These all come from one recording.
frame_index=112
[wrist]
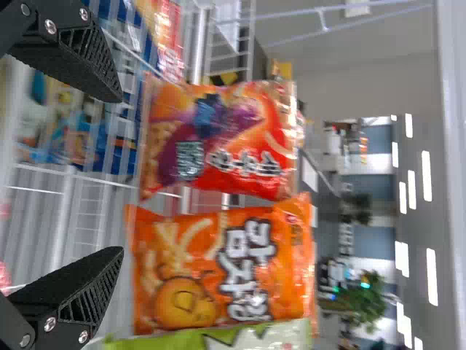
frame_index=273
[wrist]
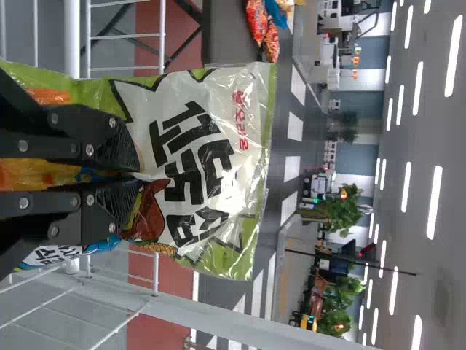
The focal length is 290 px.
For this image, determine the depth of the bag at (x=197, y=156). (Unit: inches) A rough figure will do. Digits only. 7
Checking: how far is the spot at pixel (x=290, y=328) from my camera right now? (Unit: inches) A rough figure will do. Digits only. 8
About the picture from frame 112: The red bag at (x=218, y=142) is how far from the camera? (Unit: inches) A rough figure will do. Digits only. 13
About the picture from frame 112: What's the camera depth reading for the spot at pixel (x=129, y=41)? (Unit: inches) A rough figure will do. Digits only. 16
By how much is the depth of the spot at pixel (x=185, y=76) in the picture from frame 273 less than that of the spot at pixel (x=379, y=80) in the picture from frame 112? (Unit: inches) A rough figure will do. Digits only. 56
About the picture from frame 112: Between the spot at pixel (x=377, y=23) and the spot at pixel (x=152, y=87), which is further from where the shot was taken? spot at pixel (x=377, y=23)
